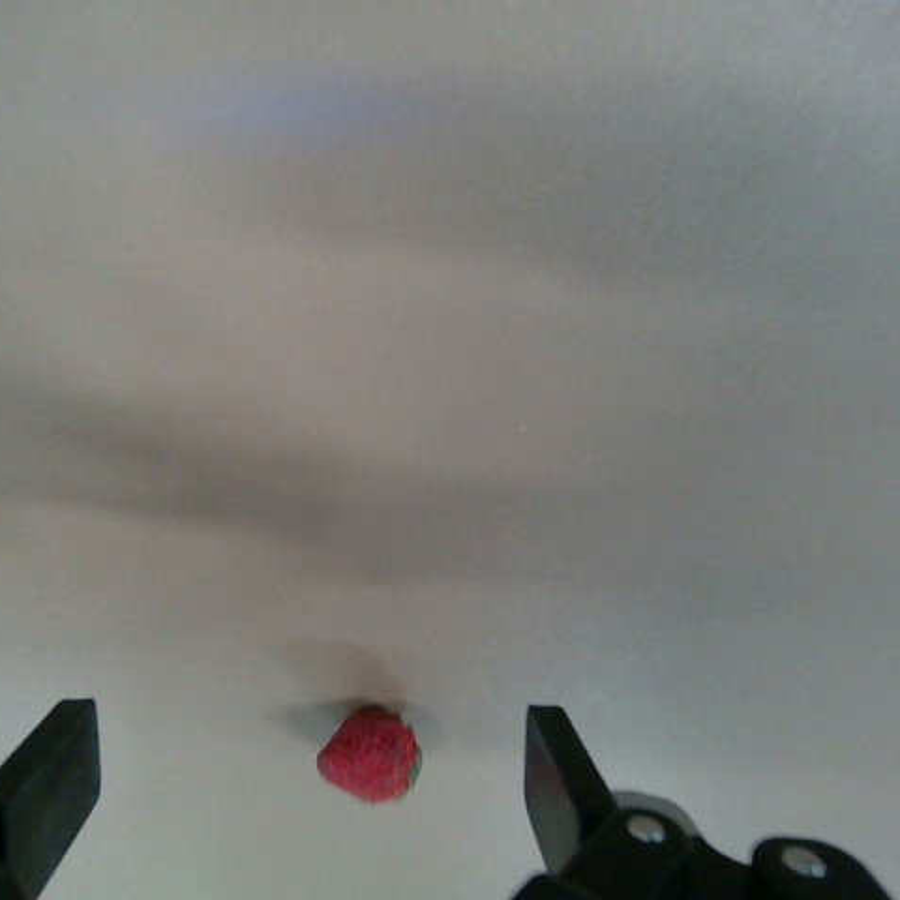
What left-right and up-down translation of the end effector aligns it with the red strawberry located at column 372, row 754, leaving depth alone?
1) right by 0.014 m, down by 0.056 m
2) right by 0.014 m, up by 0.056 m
1) right by 0.014 m, down by 0.056 m
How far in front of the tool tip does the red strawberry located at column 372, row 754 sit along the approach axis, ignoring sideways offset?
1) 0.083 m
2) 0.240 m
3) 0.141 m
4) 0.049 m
1) 0.083 m
